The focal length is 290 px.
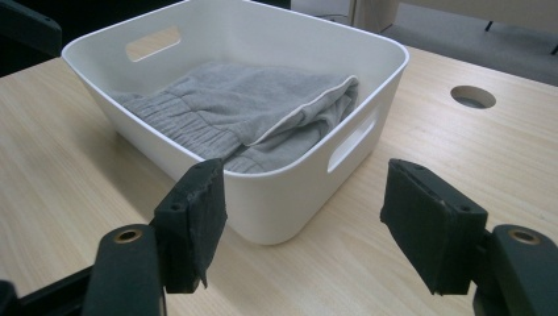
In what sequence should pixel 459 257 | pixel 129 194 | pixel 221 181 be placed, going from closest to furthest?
pixel 459 257 < pixel 221 181 < pixel 129 194

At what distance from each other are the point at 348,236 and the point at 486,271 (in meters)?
0.17

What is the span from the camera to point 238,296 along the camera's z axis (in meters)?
0.20

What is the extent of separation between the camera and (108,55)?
30.6cm

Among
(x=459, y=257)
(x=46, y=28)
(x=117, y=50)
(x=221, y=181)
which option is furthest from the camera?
(x=117, y=50)

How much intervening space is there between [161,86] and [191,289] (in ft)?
1.14

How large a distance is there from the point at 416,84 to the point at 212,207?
1.198 feet

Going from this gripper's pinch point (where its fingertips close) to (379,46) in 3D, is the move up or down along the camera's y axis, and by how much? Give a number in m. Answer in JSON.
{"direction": "up", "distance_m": 0.107}

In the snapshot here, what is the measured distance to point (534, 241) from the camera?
62mm

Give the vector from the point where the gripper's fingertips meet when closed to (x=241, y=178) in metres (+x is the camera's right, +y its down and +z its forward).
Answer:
(-0.028, 0.004, 0.037)

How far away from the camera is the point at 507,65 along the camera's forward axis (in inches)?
65.65

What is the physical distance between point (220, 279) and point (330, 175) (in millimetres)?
110

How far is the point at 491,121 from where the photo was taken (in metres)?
0.32

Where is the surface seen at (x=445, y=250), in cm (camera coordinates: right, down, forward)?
(4.1, 2.3, 6.9)

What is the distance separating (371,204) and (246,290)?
0.12 metres

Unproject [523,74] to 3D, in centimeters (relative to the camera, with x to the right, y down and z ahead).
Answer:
(137.5, -46.9, 159.6)

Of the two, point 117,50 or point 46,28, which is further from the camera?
point 117,50

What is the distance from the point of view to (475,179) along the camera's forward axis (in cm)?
26.1

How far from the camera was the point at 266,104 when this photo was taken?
30.7 centimetres

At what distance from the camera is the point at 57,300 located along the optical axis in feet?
0.19

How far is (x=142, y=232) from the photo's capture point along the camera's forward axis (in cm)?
6.5

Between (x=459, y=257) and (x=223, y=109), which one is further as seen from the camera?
(x=223, y=109)

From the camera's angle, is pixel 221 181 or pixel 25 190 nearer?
pixel 221 181

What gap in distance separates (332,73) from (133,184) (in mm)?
231

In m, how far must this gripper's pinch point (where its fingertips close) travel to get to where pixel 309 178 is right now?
0.07

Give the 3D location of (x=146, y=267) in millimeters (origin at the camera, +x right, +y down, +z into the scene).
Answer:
(-25, 21, 54)

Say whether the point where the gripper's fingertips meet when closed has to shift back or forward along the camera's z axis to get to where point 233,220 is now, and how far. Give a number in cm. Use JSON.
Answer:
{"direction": "forward", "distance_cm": 9.3}
